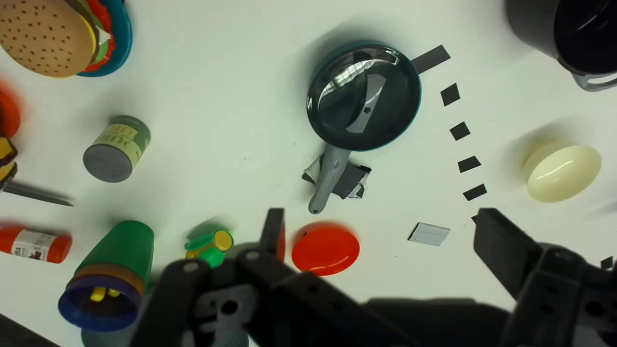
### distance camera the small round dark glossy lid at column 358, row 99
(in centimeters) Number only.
34.1

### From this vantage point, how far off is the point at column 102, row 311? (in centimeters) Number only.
40.0

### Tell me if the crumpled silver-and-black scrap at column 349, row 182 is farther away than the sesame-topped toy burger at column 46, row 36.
yes

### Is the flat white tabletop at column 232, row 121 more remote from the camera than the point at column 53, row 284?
no

